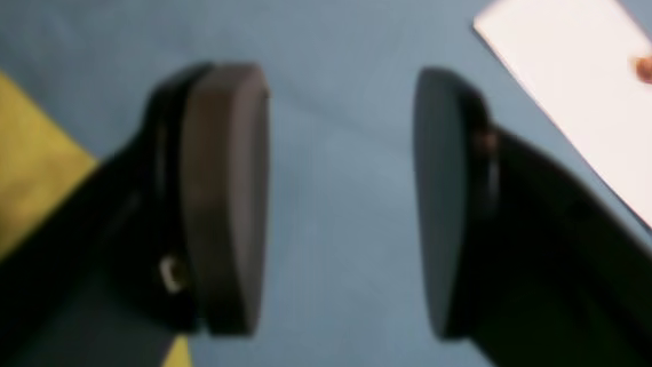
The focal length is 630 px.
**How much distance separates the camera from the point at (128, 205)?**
0.082 m

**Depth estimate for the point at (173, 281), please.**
0.092 m

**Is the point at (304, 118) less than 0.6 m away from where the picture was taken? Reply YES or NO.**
YES

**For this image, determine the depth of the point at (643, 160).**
0.310 m

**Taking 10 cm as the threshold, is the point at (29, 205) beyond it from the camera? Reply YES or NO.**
YES

